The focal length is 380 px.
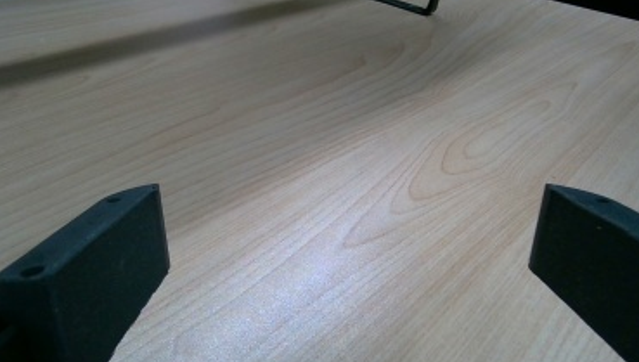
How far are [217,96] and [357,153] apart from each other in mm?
96

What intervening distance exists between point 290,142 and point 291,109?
1.34 inches

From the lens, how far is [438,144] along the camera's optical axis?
0.634 ft

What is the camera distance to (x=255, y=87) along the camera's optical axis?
23.3cm

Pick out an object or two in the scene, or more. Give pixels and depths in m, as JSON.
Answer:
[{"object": "wooden table", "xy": [307, 141], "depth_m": 0.190}]

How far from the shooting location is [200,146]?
181 millimetres

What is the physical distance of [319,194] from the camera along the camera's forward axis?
0.515ft

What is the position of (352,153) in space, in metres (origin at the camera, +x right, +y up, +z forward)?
(0.016, 0.014, 0.183)

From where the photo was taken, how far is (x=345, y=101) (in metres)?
0.226

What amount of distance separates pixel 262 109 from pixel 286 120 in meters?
0.018

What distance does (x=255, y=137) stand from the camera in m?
0.189

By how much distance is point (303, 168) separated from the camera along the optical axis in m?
0.171

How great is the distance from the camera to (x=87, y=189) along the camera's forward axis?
0.153 metres

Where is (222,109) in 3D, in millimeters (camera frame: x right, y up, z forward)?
(-55, 40, 209)

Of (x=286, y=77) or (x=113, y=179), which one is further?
(x=286, y=77)
